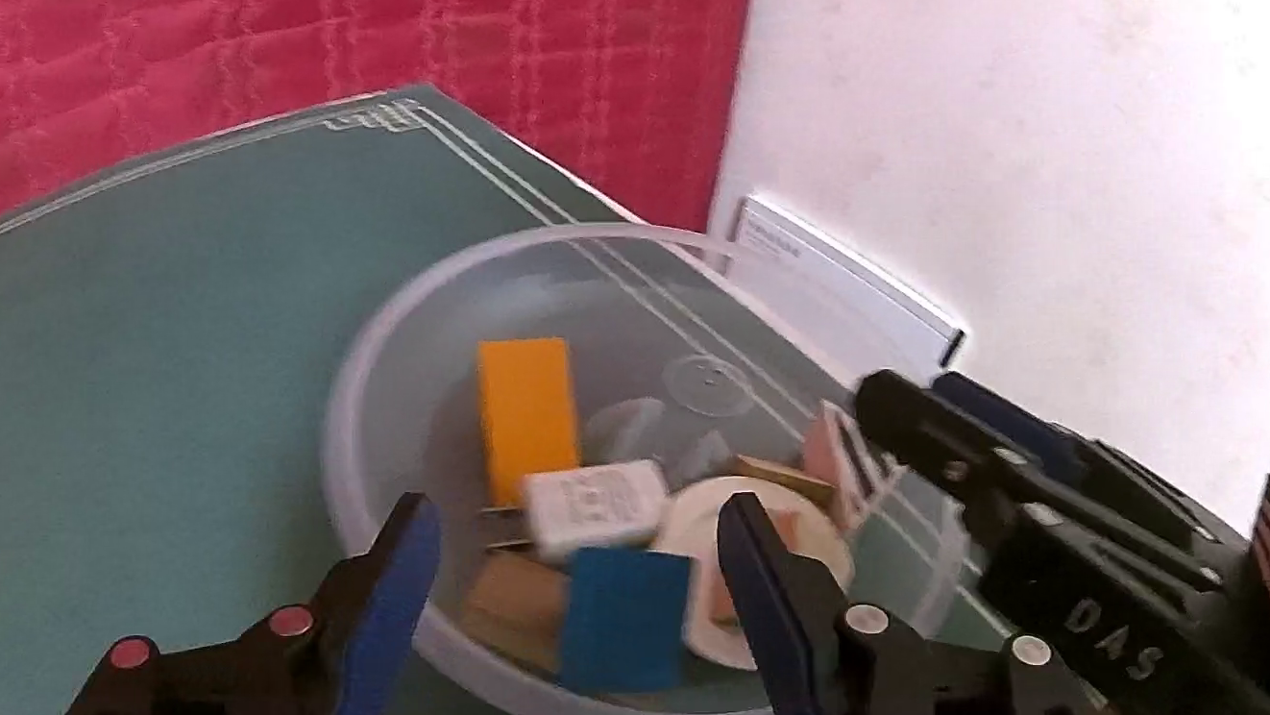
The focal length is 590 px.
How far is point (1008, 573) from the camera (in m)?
0.08
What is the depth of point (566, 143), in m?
0.68
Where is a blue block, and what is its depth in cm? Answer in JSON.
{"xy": [624, 616], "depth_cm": 13.1}
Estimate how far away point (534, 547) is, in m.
0.17
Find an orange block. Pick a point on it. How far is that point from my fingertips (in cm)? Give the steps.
Where the fingertips would meet: pixel (581, 503), depth ≈ 13.1 cm
Orange block: pixel (523, 378), depth ≈ 19.6 cm
Ahead = object depth - fingertip depth = 19.6 - 13.1 = 6.5 cm
Right of the fingertips ≈ -2.0 cm
Down from the fingertips ≈ -2.5 cm
Distance = sqrt(ahead^2 + right^2 + down^2) = sqrt(6.5^2 + (-2.0)^2 + (-2.5)^2) = 7.2 cm
